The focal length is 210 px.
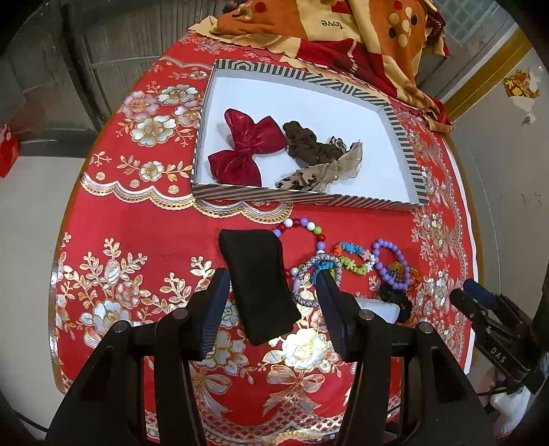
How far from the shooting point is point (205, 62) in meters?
0.286

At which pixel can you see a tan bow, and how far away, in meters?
[326,172], 0.222 meters

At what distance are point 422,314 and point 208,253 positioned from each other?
1.047 feet

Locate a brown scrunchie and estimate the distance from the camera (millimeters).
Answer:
(304,144), 243 millimeters

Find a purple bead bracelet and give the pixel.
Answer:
(391,262)

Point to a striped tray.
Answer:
(305,198)

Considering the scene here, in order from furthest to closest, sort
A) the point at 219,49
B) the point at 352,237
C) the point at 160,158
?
the point at 219,49
the point at 352,237
the point at 160,158

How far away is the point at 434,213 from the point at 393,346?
0.372 m

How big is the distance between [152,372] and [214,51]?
51.5cm

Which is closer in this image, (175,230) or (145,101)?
(175,230)

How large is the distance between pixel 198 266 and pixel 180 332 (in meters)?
0.133

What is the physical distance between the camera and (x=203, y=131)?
8.66 inches

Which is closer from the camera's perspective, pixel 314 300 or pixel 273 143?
pixel 314 300

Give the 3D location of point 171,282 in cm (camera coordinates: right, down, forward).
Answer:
(-9.7, 5.6, 18.4)

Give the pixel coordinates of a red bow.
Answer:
[247, 149]

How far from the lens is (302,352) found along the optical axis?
19.3cm

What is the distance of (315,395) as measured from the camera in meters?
0.179

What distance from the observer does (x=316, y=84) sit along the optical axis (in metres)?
0.299

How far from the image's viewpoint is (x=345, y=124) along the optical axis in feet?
1.002

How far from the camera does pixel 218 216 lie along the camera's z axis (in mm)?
214

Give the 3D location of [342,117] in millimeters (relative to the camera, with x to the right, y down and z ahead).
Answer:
(120, -181, 310)

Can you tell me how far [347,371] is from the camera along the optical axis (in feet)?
0.640
